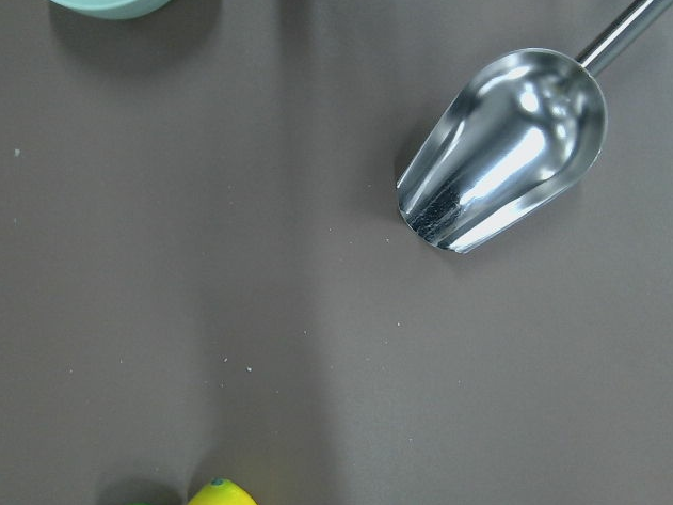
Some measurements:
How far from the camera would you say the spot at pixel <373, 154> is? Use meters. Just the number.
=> 0.366
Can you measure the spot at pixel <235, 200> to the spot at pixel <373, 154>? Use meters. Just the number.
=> 0.110
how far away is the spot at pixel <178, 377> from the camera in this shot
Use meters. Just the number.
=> 0.379
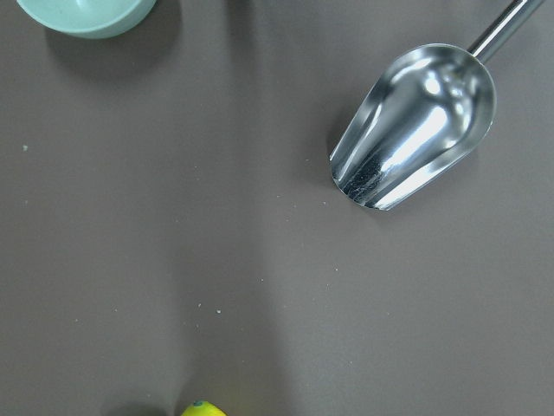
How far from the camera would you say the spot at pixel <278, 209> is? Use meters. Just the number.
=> 0.374
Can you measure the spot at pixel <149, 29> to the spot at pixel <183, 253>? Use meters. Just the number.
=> 0.216
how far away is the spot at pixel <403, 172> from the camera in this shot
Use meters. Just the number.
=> 0.344
